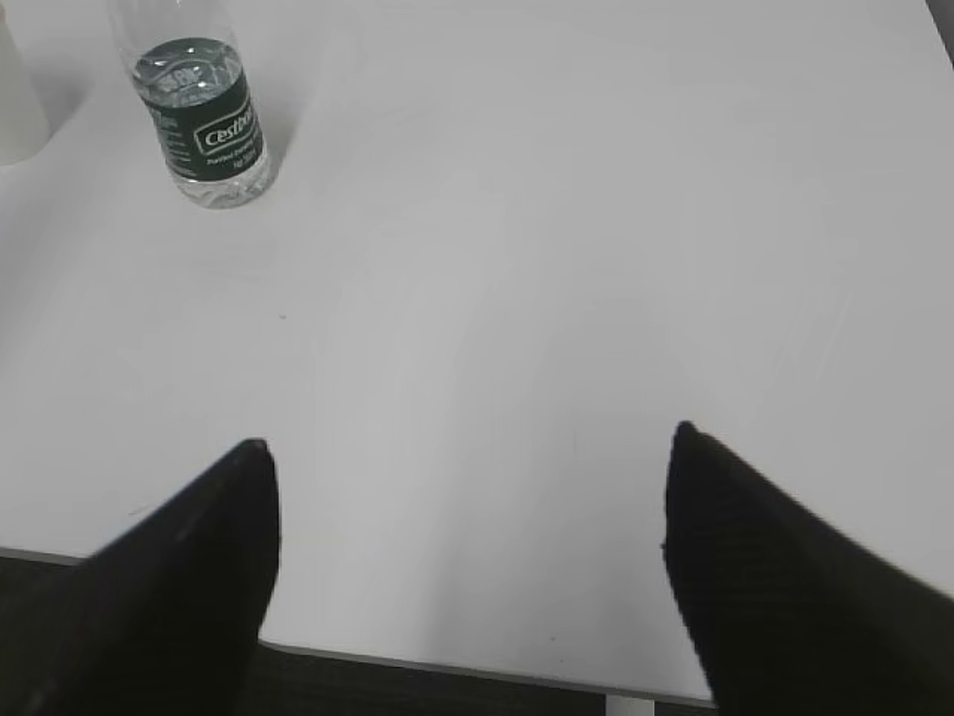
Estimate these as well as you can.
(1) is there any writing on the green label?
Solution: yes, in white letters
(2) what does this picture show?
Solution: a robot gripper's dark fingers over a nearly empty white table, with a labeled plastic bottle off in the upper left.
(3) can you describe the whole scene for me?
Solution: a mostly bare white tabletop fills the view, with a clear plastic bottle with a dark green label standing near the top left and part of a whitish object cut off at the left edge beside it. two dark, blurry gripper fingers reach in from the bottom corners. the area below the table's near edge is dark.
(4) Give the fingertip-relative position of the point located at (200, 120), gripper frame. Use centimetres.
Solution: left 13.9 cm / up 1.4 cm / forward 30.6 cm
